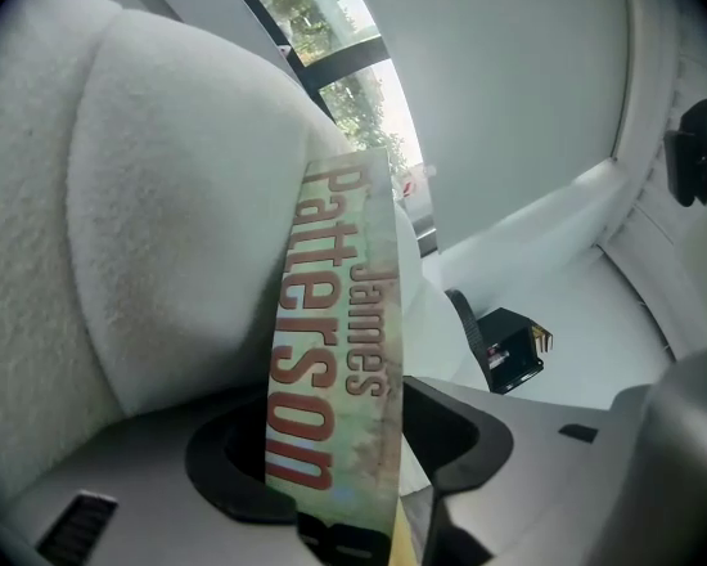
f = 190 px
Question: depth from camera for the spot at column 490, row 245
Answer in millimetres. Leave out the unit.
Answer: 914

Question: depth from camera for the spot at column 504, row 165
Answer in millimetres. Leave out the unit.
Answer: 688

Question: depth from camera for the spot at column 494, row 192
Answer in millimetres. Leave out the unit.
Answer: 801

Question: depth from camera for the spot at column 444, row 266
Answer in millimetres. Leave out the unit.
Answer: 963

